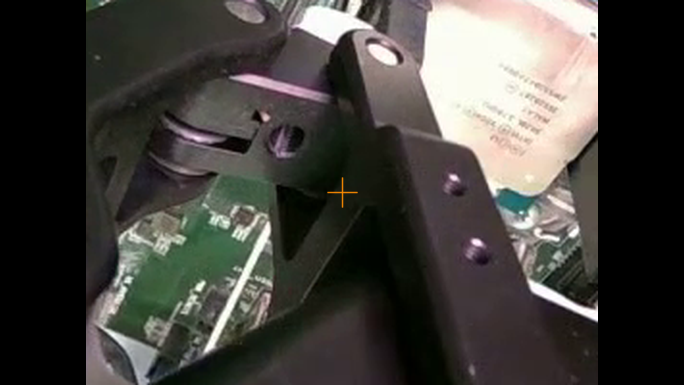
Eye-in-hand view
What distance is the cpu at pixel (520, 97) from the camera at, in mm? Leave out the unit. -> 148
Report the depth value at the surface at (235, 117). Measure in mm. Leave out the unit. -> 107
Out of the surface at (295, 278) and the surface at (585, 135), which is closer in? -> surface at (295, 278)
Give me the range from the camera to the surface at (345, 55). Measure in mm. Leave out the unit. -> 112
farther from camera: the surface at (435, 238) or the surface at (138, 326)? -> surface at (138, 326)
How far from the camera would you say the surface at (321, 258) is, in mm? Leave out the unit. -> 98
